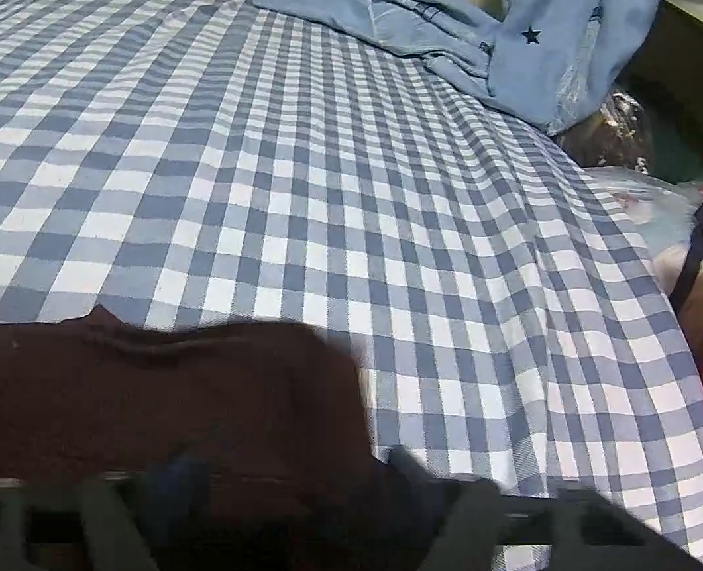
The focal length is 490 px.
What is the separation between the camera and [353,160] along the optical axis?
1.499 ft

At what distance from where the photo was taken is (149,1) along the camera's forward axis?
0.649 m

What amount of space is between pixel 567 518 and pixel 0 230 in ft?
1.120

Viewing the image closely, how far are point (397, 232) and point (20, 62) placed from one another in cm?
45.5

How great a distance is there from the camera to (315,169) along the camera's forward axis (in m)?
0.424

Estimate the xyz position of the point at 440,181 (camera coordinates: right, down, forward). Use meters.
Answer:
(0.091, -0.105, 0.487)

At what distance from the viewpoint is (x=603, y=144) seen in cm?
74.7

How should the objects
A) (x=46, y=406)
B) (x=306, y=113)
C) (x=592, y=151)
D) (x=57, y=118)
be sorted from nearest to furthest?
1. (x=46, y=406)
2. (x=57, y=118)
3. (x=306, y=113)
4. (x=592, y=151)

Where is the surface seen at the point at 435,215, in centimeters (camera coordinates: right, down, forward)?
(7.6, -6.3, 43.9)

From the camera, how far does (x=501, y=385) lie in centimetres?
31.9

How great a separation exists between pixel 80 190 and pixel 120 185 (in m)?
0.030

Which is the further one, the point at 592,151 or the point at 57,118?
the point at 592,151

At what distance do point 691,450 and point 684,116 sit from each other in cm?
83.5

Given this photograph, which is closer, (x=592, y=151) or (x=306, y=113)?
(x=306, y=113)

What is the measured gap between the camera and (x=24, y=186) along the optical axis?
0.302 m

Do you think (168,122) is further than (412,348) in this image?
Yes

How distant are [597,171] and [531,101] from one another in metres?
0.156

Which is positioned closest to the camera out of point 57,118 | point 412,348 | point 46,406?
point 46,406

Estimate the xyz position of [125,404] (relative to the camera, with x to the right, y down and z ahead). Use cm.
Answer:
(-10.1, 5.2, 20.2)

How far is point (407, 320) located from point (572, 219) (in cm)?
29.9

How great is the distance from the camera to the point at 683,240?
1.773 ft

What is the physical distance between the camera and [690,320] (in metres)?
0.508

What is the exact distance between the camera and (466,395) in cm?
30.5
